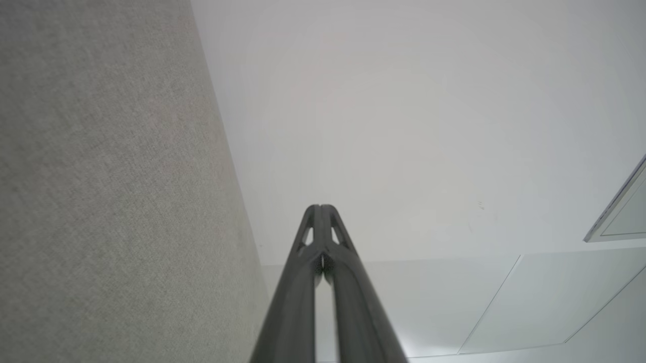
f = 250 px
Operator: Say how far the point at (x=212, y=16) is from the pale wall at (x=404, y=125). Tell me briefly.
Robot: ~0.442 metres
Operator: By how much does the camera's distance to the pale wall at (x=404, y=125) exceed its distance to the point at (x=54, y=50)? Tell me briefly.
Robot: That's about 0.425 metres.
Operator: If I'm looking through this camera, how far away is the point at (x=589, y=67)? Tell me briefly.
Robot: I'd say 0.472 metres.
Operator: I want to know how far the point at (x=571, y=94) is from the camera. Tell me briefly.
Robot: Around 0.503 metres.
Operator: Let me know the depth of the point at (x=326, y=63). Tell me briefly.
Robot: That's 0.493 metres.
